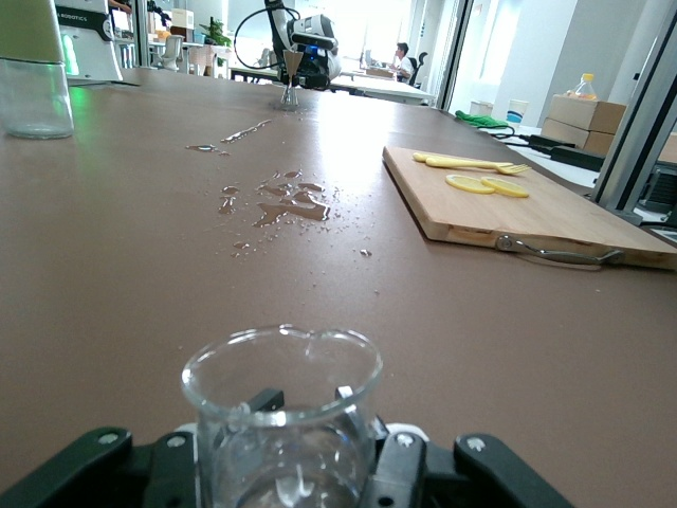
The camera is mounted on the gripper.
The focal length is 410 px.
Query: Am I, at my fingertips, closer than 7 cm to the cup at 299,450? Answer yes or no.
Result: yes
